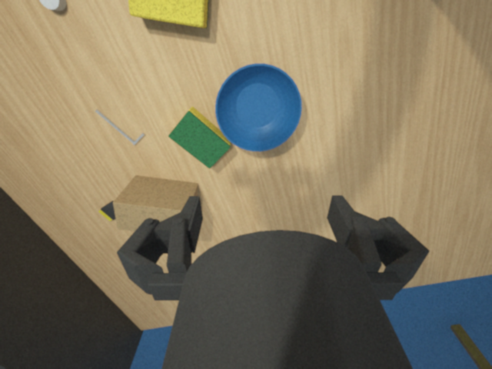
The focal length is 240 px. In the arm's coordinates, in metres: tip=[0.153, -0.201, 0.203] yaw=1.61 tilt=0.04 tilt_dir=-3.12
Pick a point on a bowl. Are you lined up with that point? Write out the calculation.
Bowl: at (258, 107)
Spot straight below the gripper: (254, 103)
Gap right in the image ≈ 0.008 m
Gap up in the image ≈ -0.007 m
Image right, in the arm's axes = (cos(yaw), sin(yaw)) = (cos(1.61), sin(1.61)) = (-0.039, 0.999)
Image up, in the arm's axes = (-sin(yaw), cos(yaw)) = (-0.999, -0.039)
Move = gap right · image right + gap up · image up = 0.008 · (-0.039, 0.999) + (-0.007) · (-0.999, -0.039) = (0.007, 0.008) m
Target = tip + move = (0.153, -0.201) + (0.007, 0.008) = (0.160, -0.193) m
Distance to move = √(0.007² + 0.008²) = 0.011 m
Lined up (within 0.02 m)? 0.011 < 0.02, so yes
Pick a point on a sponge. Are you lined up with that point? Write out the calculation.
Sponge: at (200, 137)
Spot straight below the gripper: (254, 103)
Gap right in the image ≈ -0.091 m
Gap up in the image ≈ -0.048 m
Image right, in the arm's axes = (cos(yaw), sin(yaw)) = (cos(1.61), sin(1.61)) = (-0.039, 0.999)
Image up, in the arm's axes = (-sin(yaw), cos(yaw)) = (-0.999, -0.039)
Move = gap right · image right + gap up · image up = -0.091 · (-0.039, 0.999) + (-0.048) · (-0.999, -0.039) = (0.052, -0.089) m
Target = tip + move = (0.153, -0.201) + (0.052, -0.089) = (0.205, -0.290) m
Distance to move = √(0.052² + (-0.089)²) = 0.103 m
Lined up (within 0.02 m)? 0.103 ≥ 0.02, so no
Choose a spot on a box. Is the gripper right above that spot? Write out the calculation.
Box: at (151, 201)
Spot straight below the gripper: (254, 103)
Gap right in the image ≈ -0.181 m
Gap up in the image ≈ -0.146 m
Image right, in the arm's axes = (cos(yaw), sin(yaw)) = (cos(1.61), sin(1.61)) = (-0.039, 0.999)
Image up, in the arm's axes = (-sin(yaw), cos(yaw)) = (-0.999, -0.039)
Move = gap right · image right + gap up · image up = -0.181 · (-0.039, 0.999) + (-0.146) · (-0.999, -0.039) = (0.153, -0.175) m
Target = tip + move = (0.153, -0.201) + (0.153, -0.175) = (0.306, -0.376) m
Distance to move = √(0.153² + (-0.175)²) = 0.232 m
Lined up (within 0.02 m)? 0.232 ≥ 0.02, so no
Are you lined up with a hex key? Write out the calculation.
Hex key: at (120, 131)
Spot straight below the gripper: (254, 103)
Gap right in the image ≈ -0.239 m
Gap up in the image ≈ -0.045 m
Image right, in the arm's axes = (cos(yaw), sin(yaw)) = (cos(1.61), sin(1.61)) = (-0.039, 0.999)
Image up, in the arm's axes = (-sin(yaw), cos(yaw)) = (-0.999, -0.039)
Move = gap right · image right + gap up · image up = -0.239 · (-0.039, 0.999) + (-0.045) · (-0.999, -0.039) = (0.054, -0.237) m
Target = tip + move = (0.153, -0.201) + (0.054, -0.237) = (0.207, -0.438) m
Distance to move = √(0.054² + (-0.237)²) = 0.243 m
Lined up (within 0.02 m)? 0.243 ≥ 0.02, so no
